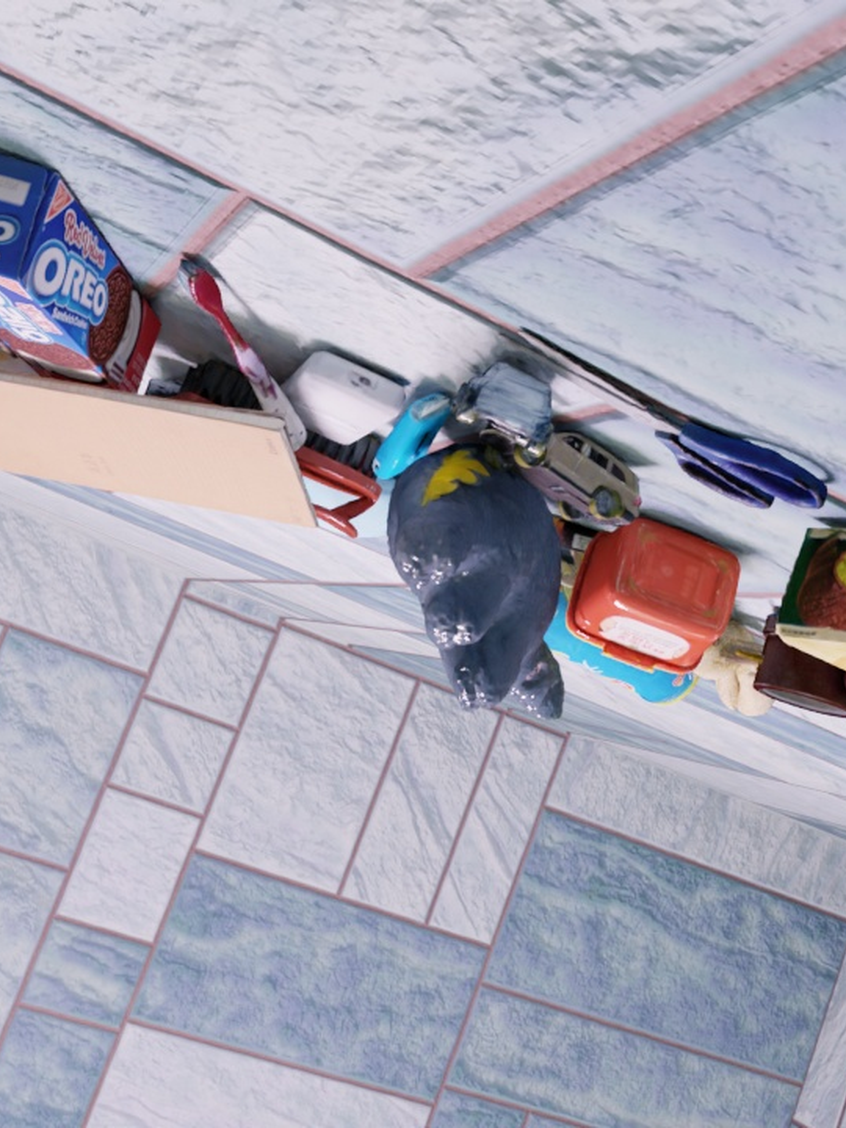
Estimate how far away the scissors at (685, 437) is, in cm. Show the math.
Edges: (521, 337), (828, 489)
True span across the view ≈ 15.3 cm
Span in pixels = √((828 − 521)² + (489 − 337)²) = 343 px
Focal length ≈ 1440 px
Distance from the camera = focal length × true span ÷ span in pixels = 1440 × 15.3 ÷ 343 = 64.2 cm
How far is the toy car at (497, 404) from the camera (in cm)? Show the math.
Edges: (462, 384), (552, 430)
True span across the view ≈ 4.7 cm
Span in pixels = √((552 − 462)² + (430 − 384)²) = 101 px
Distance from the camera = focal length × true span ÷ span in pixels = 1440 × 4.7 ÷ 101 = 67.0 cm
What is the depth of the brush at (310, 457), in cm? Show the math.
Edges: (179, 382), (378, 498)
True span across the view ≈ 14.5 cm
Span in pixels = √((378 − 179)² + (498 − 382)²) = 230 px
Distance from the camera = focal length × true span ÷ span in pixels = 1440 × 14.5 ÷ 230 = 90.8 cm
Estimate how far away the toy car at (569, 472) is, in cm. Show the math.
Edges: (550, 433), (625, 524)
True span across the view ≈ 6.1 cm
Span in pixels = √((625 − 550)² + (524 − 433)²) = 118 px
Distance from the camera = focal length × true span ÷ span in pixels = 1440 × 6.1 ÷ 118 = 74.4 cm
